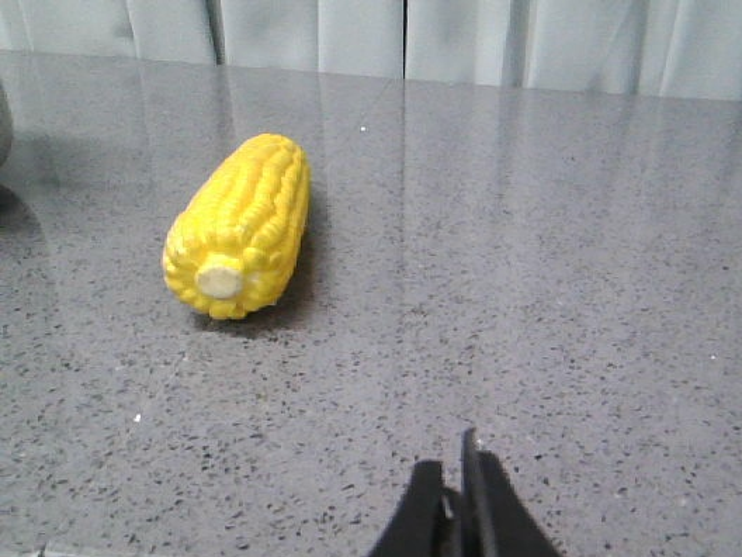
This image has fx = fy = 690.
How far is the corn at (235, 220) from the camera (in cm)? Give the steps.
Physical size ~ 4.9 cm
Edges: (193, 199), (298, 252)
Size in the image = sqrt((298 - 193)**2 + (252 - 199)**2) = 118 px
Distance = focal length * physical size / size in the image = 690 * 4.9 / 118 = 28.7 cm
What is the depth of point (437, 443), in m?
0.23
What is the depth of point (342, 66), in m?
0.73
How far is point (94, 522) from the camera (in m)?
0.20
